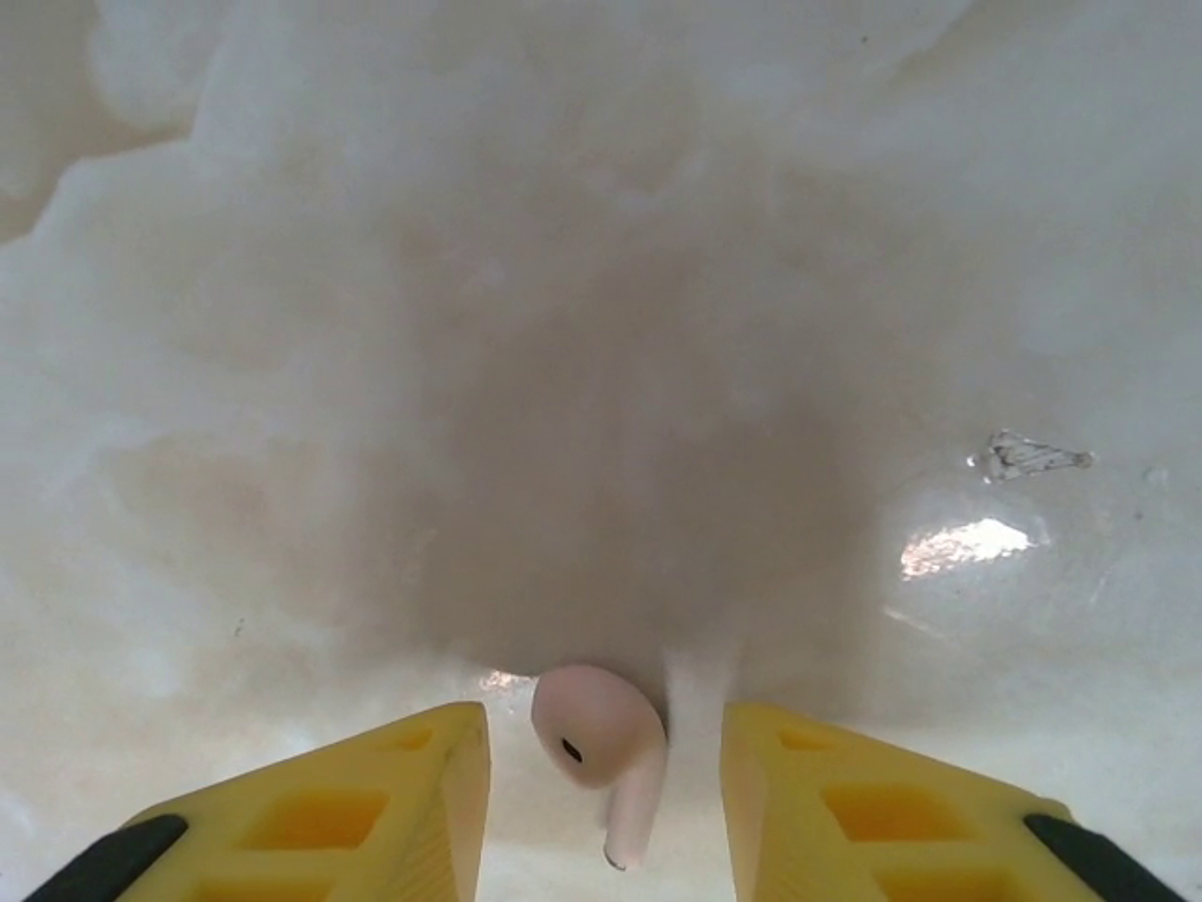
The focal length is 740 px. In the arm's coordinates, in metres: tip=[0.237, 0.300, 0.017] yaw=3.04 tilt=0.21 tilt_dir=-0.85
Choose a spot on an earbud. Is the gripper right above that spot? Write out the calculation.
Earbud: at (598, 728)
Where the gripper would land: (610, 719)
Offset right in the image ≈ -0.001 m
Offset up in the image ≈ -0.001 m
Image right, in the arm's axes = (cos(yaw), sin(yaw)) = (cos(3.04), sin(3.04)) = (-0.995, 0.101)
Image up, in the arm's axes = (-sin(yaw), cos(yaw)) = (-0.101, -0.995)
Move = offset right × image right + offset up × image up = -0.001 × (-0.995, 0.101) + (-0.001) × (-0.101, -0.995) = (0.001, 0.001) m
New position = tip + move = (0.237, 0.300) + (0.001, 0.001) = (0.238, 0.301) m
Length of the move = √(0.001² + 0.001²) = 0.001 m
Lined up (within 0.02 m)? 0.001 < 0.02, so yes
